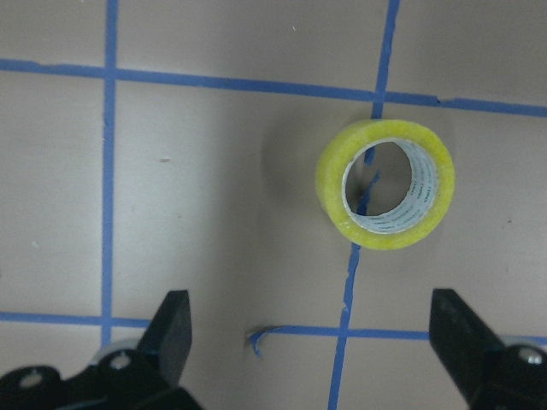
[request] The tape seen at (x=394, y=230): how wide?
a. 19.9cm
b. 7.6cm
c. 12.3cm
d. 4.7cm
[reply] c
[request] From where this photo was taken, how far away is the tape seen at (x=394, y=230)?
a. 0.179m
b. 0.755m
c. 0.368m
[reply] c
